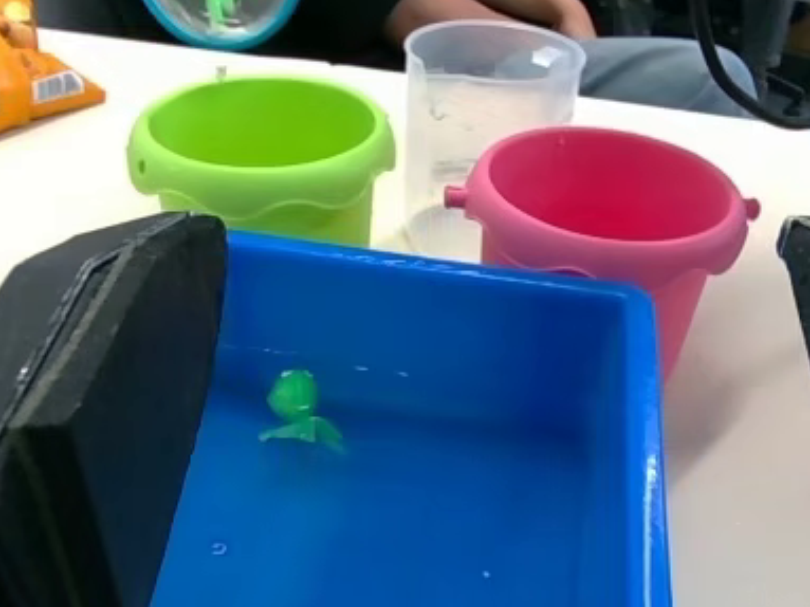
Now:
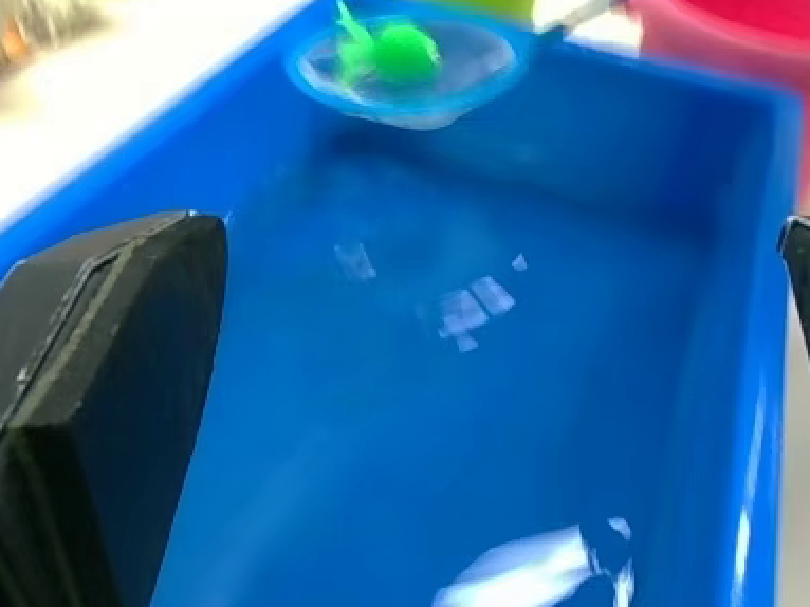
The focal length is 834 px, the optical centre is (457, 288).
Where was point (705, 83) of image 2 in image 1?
[552, 288]
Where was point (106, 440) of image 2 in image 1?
on the gripper
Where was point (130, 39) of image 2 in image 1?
out of view
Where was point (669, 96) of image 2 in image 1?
[517, 304]
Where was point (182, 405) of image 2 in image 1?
on the gripper
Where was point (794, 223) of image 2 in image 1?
on the gripper
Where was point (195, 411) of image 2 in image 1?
on the gripper
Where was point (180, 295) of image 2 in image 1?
on the gripper
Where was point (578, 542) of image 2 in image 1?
out of view
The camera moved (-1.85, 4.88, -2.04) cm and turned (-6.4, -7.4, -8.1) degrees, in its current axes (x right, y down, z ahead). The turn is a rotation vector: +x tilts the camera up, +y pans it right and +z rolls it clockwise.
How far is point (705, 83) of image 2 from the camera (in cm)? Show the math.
Same point in image 1: (552, 288)
Lens distortion: small
Corrected for the turn = (552, 288) rotated by (6.4, 7.4, 8.1) degrees = (670, 215)
Disparity in y = 215 − 83 = 132 px
Pixels from centre = 215 − 288 = -73 px
Depth = (focal length × move down − pixels from centre × move ahead) / disparity = (834 × 4.88 − (-73) × (-2.04)) / 132 = (4069.92 − 148.92) / 132 = 3921 / 132 = 29.7 cm
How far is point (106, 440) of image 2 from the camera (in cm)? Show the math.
Same point in image 1: it moves with the camera, so can't triangulate
Estimated depth ≈ 6.2 cm
